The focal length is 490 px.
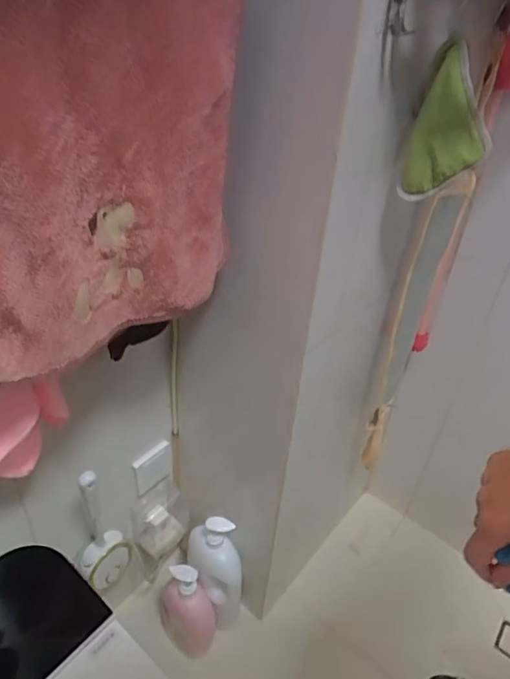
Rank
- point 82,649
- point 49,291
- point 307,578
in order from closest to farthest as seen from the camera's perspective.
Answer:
point 49,291 → point 82,649 → point 307,578

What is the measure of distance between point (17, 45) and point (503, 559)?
19.60 inches

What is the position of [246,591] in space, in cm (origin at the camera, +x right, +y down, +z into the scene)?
(-2.0, 56.8, 109.7)

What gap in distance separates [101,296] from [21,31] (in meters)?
0.228

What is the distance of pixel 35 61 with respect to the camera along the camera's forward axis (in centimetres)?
33.2

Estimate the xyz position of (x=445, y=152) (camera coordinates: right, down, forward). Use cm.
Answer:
(22.5, -22.1, 57.3)

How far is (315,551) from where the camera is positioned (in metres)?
1.192

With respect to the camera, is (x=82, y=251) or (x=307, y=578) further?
(x=307, y=578)

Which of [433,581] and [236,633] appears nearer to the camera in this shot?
[236,633]

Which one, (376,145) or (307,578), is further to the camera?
(307,578)

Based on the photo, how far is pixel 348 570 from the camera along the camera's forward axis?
3.972ft

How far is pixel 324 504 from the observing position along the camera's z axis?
1.182 metres

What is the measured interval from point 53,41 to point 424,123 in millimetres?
421

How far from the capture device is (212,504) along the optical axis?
1.060 m

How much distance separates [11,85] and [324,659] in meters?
1.206

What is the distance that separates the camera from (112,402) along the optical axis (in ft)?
2.794

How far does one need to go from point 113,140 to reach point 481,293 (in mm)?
833

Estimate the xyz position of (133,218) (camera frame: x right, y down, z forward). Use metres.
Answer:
(-0.116, -0.116, 0.466)

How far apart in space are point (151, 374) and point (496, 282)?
2.316ft

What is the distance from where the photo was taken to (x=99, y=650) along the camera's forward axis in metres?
0.614

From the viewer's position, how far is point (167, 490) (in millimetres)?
1011

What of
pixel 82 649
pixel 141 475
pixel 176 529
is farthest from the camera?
pixel 176 529

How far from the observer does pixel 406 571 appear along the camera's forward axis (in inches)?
48.22
